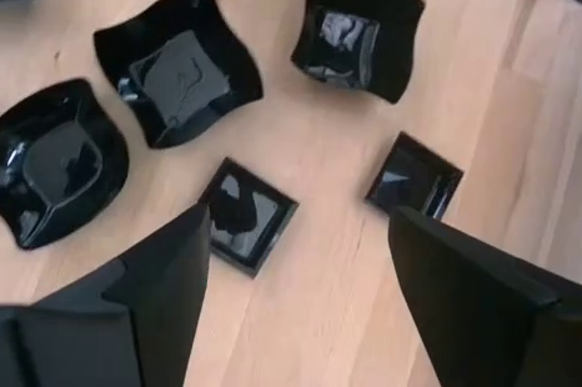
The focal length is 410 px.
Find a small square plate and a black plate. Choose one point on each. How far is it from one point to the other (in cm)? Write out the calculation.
Small square plate: at (252, 210), depth ≈ 29.4 cm
Black plate: at (175, 60), depth ≈ 29.5 cm
Difference in the image plane ≈ 12.2 cm
Depth difference = 29.5 - 29.4 = 0.1 cm
Distance = √(difference in the image plane² + depth difference²) = √(12.2² + 0.1²) = 12.2 cm
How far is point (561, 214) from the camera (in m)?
0.352
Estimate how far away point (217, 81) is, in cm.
29.8
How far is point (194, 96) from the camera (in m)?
0.295
